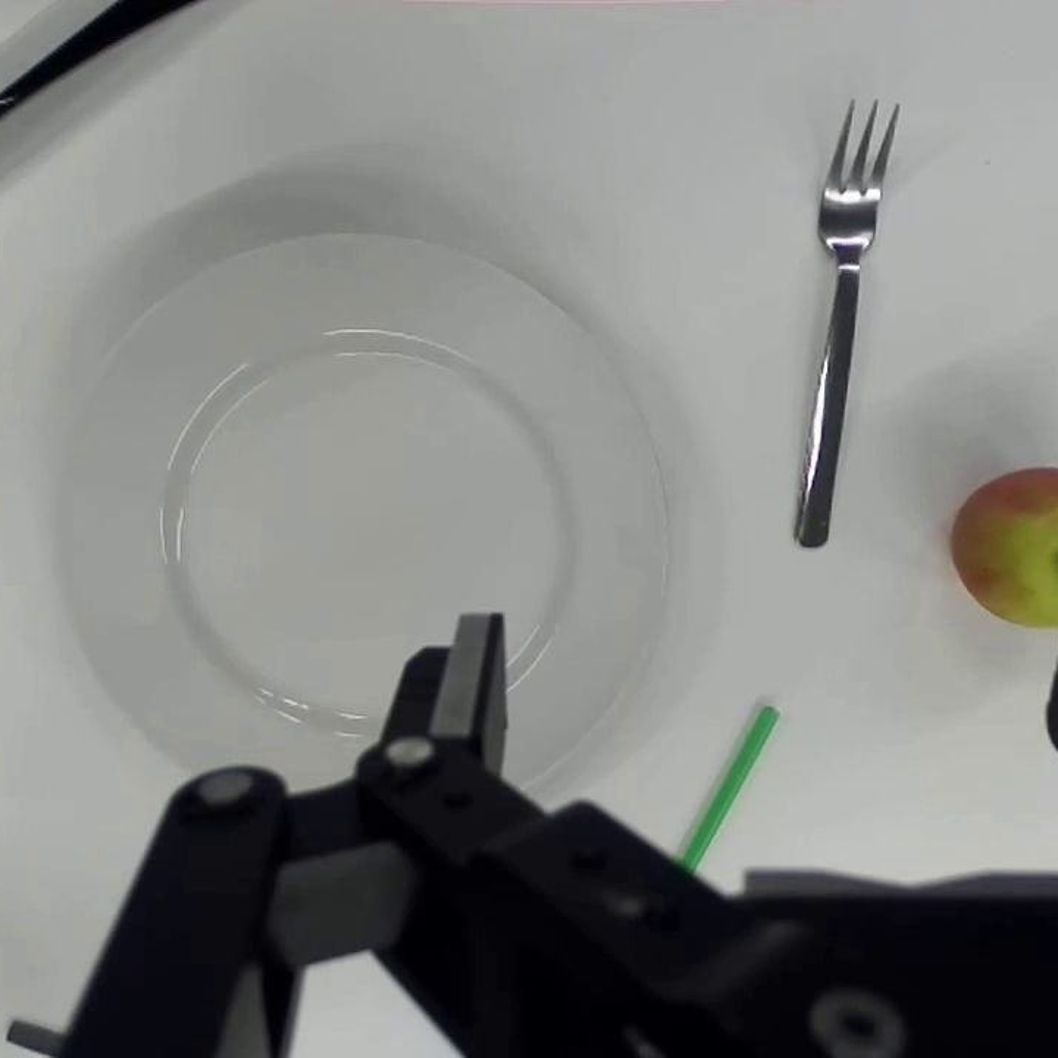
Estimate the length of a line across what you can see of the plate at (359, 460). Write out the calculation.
Physical span: about 25.2 cm
Edge pixels: (58, 518), (664, 502)
Apparent span = sqrt((664 - 58)^2 + (518 - 502)^2) = 606 px
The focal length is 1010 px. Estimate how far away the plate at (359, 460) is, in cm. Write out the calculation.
Distance from the camera = focal length * physical span / apparent span = 1010 * 25.2 / 606 = 42.0 cm
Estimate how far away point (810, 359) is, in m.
0.447
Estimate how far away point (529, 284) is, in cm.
43.5
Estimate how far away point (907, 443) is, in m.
0.457
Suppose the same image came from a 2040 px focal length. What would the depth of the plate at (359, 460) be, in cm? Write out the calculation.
Distance from the camera = focal length * physical span / apparent span = 2040 * 25.2 / 606 = 84.8 cm
